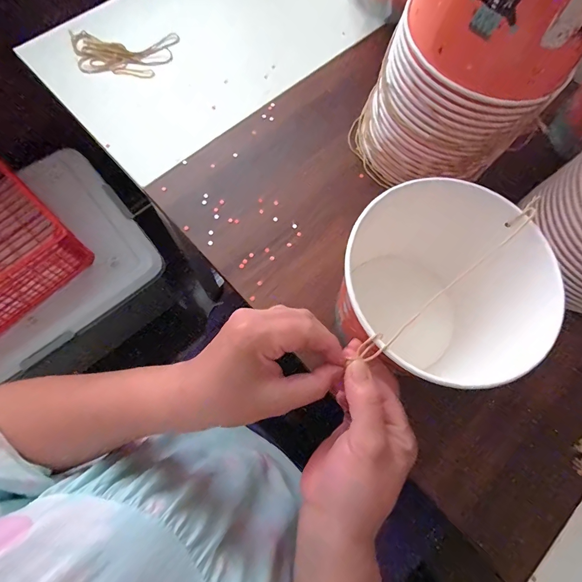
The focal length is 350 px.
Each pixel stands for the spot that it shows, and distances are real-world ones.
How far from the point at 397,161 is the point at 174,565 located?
0.43 m

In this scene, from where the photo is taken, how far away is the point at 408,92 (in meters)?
0.34

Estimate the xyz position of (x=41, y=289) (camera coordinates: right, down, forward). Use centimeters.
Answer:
(-54.5, -0.3, 75.9)

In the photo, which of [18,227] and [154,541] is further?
[18,227]

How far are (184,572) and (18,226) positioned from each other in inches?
35.49

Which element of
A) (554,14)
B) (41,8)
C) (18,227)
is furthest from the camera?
(18,227)

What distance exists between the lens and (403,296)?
39.8 centimetres

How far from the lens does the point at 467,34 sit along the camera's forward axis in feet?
0.90

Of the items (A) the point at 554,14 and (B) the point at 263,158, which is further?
(B) the point at 263,158

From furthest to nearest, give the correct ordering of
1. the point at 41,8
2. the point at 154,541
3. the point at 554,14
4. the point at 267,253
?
1. the point at 41,8
2. the point at 267,253
3. the point at 554,14
4. the point at 154,541

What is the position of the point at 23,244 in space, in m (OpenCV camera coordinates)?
(-0.636, -0.110, 0.825)

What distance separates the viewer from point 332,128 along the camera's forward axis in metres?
0.45

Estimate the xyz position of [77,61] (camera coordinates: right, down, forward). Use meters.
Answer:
(-0.285, -0.307, 0.464)

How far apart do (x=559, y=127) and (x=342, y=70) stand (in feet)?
0.99

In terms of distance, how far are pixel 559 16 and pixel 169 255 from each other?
2.461 feet

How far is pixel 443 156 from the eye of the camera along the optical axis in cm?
37.5

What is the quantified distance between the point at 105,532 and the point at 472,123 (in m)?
0.43

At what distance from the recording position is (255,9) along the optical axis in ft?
1.86

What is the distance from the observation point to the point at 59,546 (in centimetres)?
19.2

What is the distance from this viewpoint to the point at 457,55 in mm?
288

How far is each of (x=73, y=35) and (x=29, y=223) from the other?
0.52 metres

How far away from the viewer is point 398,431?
239 millimetres

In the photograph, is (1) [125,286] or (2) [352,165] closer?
(2) [352,165]
